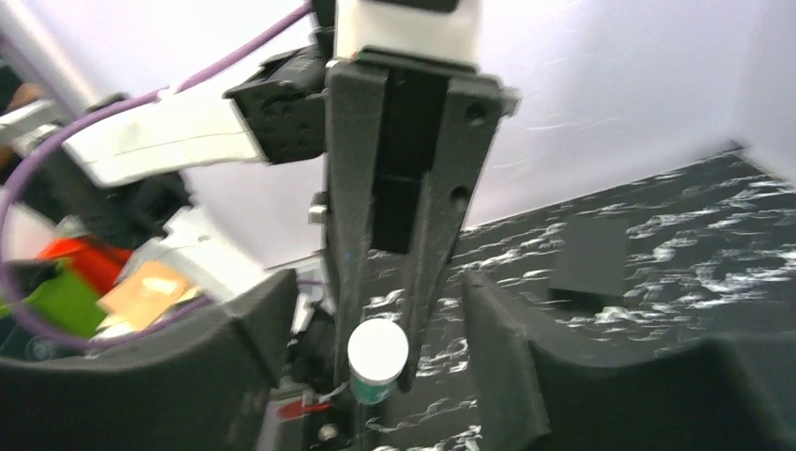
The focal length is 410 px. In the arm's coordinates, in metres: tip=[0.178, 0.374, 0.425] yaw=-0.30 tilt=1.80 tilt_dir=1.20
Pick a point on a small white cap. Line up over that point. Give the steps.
Small white cap: pixel (376, 343)
Going straight down, the gripper lands at: (397, 321)
Gap right in the picture: about -0.002 m
Gap up in the picture: about -0.023 m
Picture right, in the arm's axes = (cos(yaw), sin(yaw)) = (cos(-0.30), sin(-0.30)) = (0.955, -0.296)
Picture up, in the arm's axes = (-sin(yaw), cos(yaw)) = (0.296, 0.955)
Move = gap right * picture right + gap up * picture up = -0.002 * (0.955, -0.296) + (-0.023) * (0.296, 0.955) = (-0.009, -0.021) m
Goal = tip + move = (0.178, 0.374) + (-0.009, -0.021) = (0.169, 0.353) m
Length of the move = sqrt((-0.009)^2 + (-0.021)^2) = 0.023 m
Lined up already (within 0.02 m)? 0.023 >= 0.02, so no
